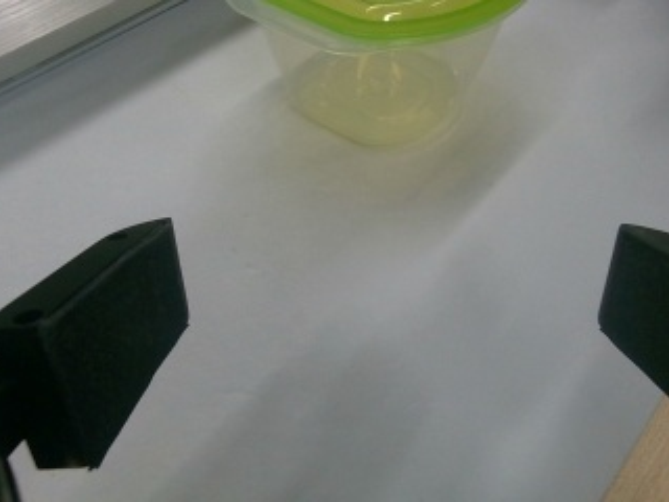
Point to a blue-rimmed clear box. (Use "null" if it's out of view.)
null

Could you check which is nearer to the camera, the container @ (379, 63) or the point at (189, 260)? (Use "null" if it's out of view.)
The point at (189, 260)

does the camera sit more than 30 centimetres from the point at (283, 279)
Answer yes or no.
No

